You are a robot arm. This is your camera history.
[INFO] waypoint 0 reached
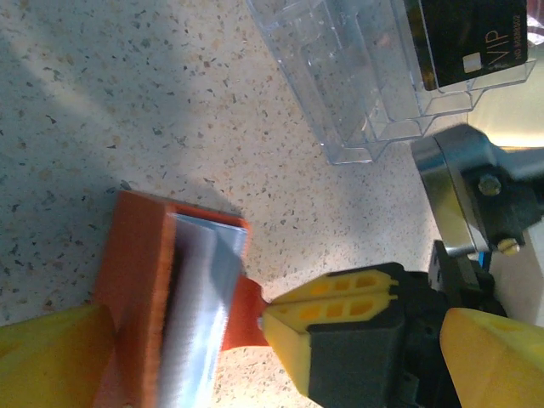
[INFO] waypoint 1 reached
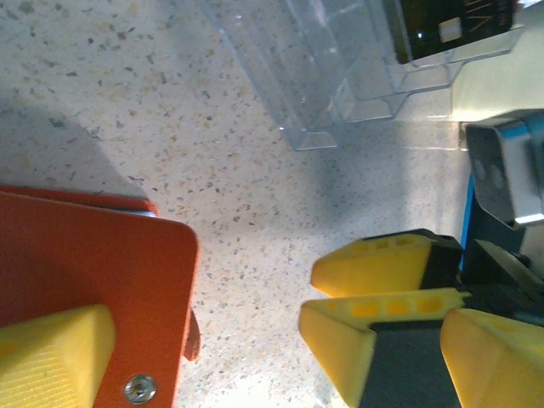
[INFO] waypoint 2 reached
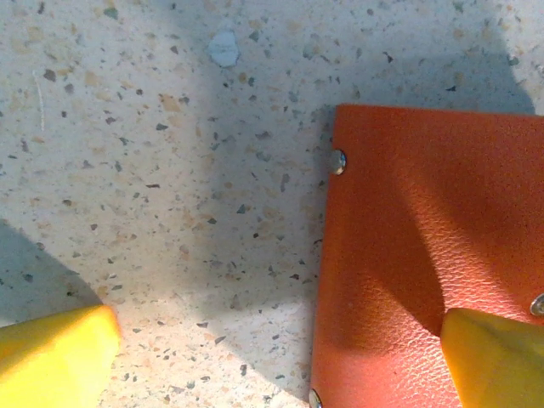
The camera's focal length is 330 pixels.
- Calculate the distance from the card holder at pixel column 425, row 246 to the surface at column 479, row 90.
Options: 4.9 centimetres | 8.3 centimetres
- 4.9 centimetres
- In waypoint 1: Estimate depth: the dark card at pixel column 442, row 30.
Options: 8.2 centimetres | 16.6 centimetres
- 16.6 centimetres
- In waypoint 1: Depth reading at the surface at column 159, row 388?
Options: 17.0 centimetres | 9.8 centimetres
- 9.8 centimetres
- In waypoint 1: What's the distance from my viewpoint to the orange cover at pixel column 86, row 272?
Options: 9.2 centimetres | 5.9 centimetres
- 9.2 centimetres
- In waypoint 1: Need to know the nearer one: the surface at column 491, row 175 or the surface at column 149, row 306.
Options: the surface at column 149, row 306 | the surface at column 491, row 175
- the surface at column 149, row 306
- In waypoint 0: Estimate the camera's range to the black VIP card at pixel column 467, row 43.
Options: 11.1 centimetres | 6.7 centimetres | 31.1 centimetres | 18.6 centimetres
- 18.6 centimetres
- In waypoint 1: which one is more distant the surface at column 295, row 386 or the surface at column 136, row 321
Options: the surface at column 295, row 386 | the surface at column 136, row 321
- the surface at column 295, row 386
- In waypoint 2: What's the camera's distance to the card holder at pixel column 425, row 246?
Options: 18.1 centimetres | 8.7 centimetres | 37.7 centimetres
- 8.7 centimetres
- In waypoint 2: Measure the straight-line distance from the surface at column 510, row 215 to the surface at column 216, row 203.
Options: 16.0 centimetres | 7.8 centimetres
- 7.8 centimetres
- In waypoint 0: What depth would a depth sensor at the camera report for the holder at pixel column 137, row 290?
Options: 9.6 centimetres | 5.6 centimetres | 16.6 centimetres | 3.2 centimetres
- 9.6 centimetres
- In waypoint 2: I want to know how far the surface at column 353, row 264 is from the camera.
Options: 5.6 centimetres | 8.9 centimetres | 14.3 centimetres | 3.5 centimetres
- 8.9 centimetres
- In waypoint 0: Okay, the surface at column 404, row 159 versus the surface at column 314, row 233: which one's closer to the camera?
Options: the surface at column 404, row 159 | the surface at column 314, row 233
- the surface at column 314, row 233
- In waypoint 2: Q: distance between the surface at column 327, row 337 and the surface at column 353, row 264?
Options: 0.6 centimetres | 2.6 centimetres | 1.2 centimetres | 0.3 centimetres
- 2.6 centimetres
